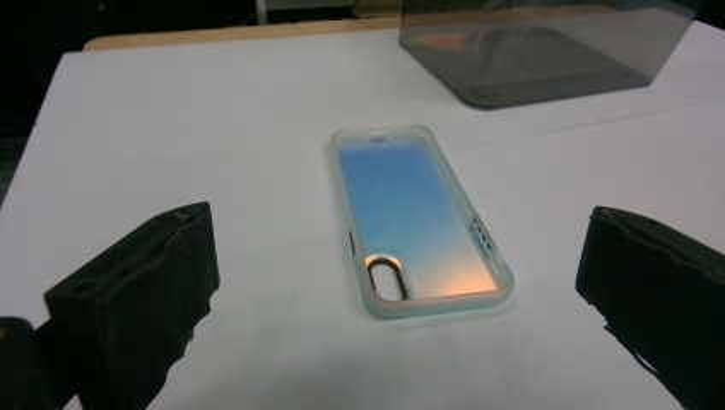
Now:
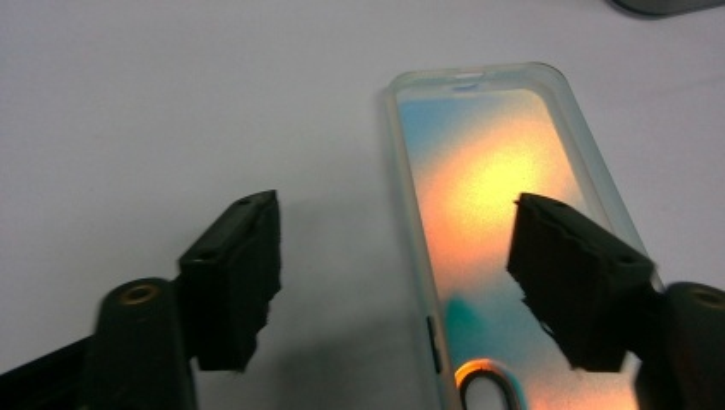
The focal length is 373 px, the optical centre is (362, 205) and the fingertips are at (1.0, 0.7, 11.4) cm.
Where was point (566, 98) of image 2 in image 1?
[434, 143]
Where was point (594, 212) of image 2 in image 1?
[450, 194]
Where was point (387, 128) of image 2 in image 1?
[331, 160]
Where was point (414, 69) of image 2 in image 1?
[344, 127]
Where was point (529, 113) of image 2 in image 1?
[414, 152]
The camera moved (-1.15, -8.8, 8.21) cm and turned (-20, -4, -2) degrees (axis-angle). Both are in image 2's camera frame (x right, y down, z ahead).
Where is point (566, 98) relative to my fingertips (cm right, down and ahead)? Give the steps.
Same point in image 1: (434, 143)
Lens distortion: small
Without the rotation = (434, 143) rotated by (20, 4, 2) degrees = (478, -4)
Shift in y = -4 - 98 = -102 px
Pixels from centre = -4 - 205 = -209 px
Depth = (focal length × move down - pixels from centre × move ahead) / shift = (373 × (-8.8) - (-209) × 8.21) / (-102) = (-3282.4 - (-1715.89)) / (-102) = -1566.51 / (-102) = 15.4 cm
Right of the camera ≈ 8.6 cm
Down from the camera ≈ -4.5 cm
Offset = (right, down, depth) - fingertips = (8.6, -4.5, 15.4) - (1.0, 0.7, 11.4) = (7.6, -5.2, 4.0) cm
Is that point where the fingertips would close? no
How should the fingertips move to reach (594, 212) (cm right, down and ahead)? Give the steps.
Same point in image 1: (450, 194)
Lens distortion: small
Without the rotation = (450, 194) rotated by (20, 4, 2) degrees = (489, 59)
Shift in y = 59 - 212 = -153 px
Pixels from centre = 59 - 205 = -146 px
Depth = (focal length × move down - pixels from centre × move ahead) / shift = (373 × (-8.8) - (-146) × 8.21) / (-153) = (-3282.4 - (-1198.66)) / (-153) = -2083.74 / (-153) = 13.6 cm
Right of the camera = (x - centre x) × depth / focal length = (594 - 362) × 13.6 / 373 = 8.5 cm
Down from the camera = (y - centre y) × depth / focal length = (212 - 205) × 13.6 / 373 = 0.3 cm
Offset = (right, down, depth) - fingertips = (8.5, 0.3, 13.6) - (1.0, 0.7, 11.4) = (7.5, -0.4, 2.2) cm
Is that point where the fingertips would close? no
